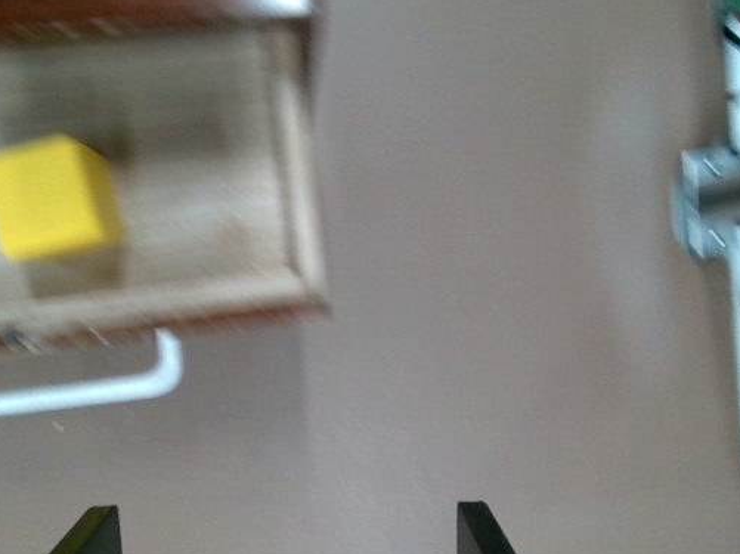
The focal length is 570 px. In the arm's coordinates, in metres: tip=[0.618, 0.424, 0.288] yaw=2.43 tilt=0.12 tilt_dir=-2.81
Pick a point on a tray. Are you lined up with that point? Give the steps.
Tray: at (296, 172)
Where the gripper would land: (288, 377)
Offset right in the picture ≈ 0.006 m
Offset up in the picture ≈ 0.124 m
Picture right, in the arm's axes = (cos(yaw), sin(yaw)) = (cos(2.43), sin(2.43)) = (-0.757, 0.653)
Picture up, in the arm's axes = (-sin(yaw), cos(yaw)) = (-0.653, -0.757)
Move = offset right · picture right + offset up · picture up = 0.006 · (-0.757, 0.653) + 0.124 · (-0.653, -0.757) = (-0.086, -0.090) m
Goal = tip + move = (0.618, 0.424) + (-0.086, -0.090) = (0.532, 0.334) m
Length of the move = √((-0.086)² + (-0.090)²) = 0.124 m
Lined up (within 0.02 m)? 0.124 ≥ 0.02, so no
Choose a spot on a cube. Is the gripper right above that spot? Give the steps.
Cube: at (46, 195)
Where the gripper would land: (288, 377)
Offset right in the picture ≈ -0.115 m
Offset up in the picture ≈ 0.113 m
Picture right, in the arm's axes = (cos(yaw), sin(yaw)) = (cos(2.43), sin(2.43)) = (-0.757, 0.653)
Picture up, in the arm's axes = (-sin(yaw), cos(yaw)) = (-0.653, -0.757)
Move = offset right · picture right + offset up · picture up = -0.115 · (-0.757, 0.653) + 0.113 · (-0.653, -0.757) = (0.013, -0.161) m
Goal = tip + move = (0.618, 0.424) + (0.013, -0.161) = (0.631, 0.263) m
Length of the move = √(0.013² + (-0.161)²) = 0.162 m
Lined up (within 0.02 m)? 0.162 ≥ 0.02, so no
